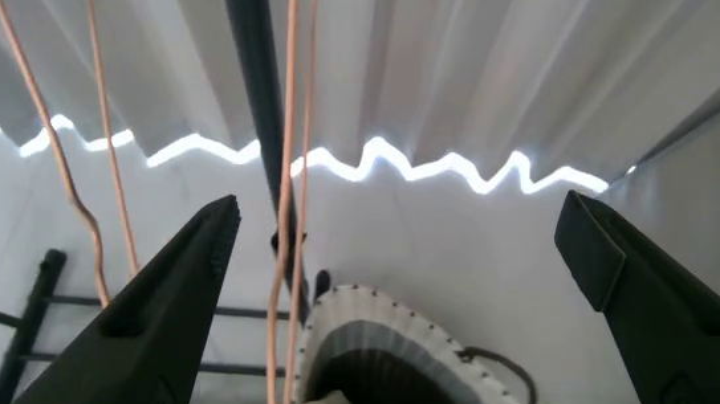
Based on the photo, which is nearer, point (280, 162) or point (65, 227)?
point (280, 162)

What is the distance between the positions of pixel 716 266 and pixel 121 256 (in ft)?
4.897

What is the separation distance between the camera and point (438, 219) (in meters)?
1.260

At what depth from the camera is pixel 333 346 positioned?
85.8cm

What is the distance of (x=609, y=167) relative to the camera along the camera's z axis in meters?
1.249

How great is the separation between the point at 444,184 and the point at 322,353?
26.94 inches

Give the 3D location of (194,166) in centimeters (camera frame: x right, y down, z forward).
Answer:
(-48.8, -10.5, 126.6)

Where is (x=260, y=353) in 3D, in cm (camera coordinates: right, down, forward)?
(-25.4, 38.4, 107.7)

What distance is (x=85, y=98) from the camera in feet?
3.695

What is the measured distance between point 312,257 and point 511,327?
0.580 m

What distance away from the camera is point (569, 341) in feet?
3.769

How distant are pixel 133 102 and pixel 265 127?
1.002m

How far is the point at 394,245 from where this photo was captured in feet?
4.001

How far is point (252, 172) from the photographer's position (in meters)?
1.273

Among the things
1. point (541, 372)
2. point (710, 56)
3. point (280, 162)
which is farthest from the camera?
point (541, 372)

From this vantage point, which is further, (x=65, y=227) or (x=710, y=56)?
(x=65, y=227)

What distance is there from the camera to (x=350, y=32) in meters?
0.892

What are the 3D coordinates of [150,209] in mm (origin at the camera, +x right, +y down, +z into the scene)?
(-592, 22, 1210)

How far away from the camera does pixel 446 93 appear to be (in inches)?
40.86

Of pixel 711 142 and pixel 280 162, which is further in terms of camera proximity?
pixel 711 142

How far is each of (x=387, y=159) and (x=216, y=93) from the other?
1.694 feet

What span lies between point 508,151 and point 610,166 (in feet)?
1.050

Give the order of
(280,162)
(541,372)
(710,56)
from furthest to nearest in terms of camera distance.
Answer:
(541,372), (710,56), (280,162)
